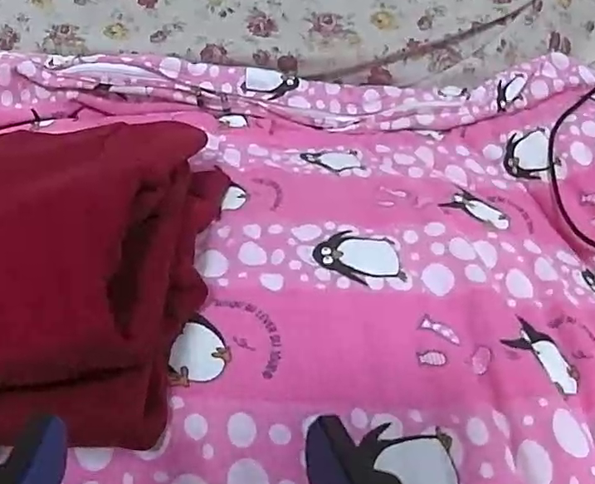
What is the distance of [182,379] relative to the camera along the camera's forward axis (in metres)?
0.21

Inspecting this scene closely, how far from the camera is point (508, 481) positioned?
17.6 centimetres

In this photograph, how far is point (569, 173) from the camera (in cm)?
35.9

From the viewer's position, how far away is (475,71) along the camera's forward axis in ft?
1.53

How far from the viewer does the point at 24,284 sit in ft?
0.61

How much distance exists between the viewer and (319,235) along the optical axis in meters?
0.31

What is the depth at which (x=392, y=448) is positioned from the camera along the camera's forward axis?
19.2 cm

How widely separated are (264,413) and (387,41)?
375mm

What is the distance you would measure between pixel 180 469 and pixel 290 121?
0.34 metres

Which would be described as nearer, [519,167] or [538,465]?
[538,465]

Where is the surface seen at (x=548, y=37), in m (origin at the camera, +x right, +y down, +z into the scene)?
(0.278, -0.217, 0.467)

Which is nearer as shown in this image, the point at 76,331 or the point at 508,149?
the point at 76,331

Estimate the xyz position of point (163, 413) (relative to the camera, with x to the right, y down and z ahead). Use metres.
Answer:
(-0.051, 0.067, 0.187)

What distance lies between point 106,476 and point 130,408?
0.03m

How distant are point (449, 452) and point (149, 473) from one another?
0.12m

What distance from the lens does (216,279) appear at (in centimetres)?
26.8

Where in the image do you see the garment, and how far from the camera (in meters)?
(31,296), 0.182 meters

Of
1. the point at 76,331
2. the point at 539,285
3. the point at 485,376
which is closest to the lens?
the point at 76,331
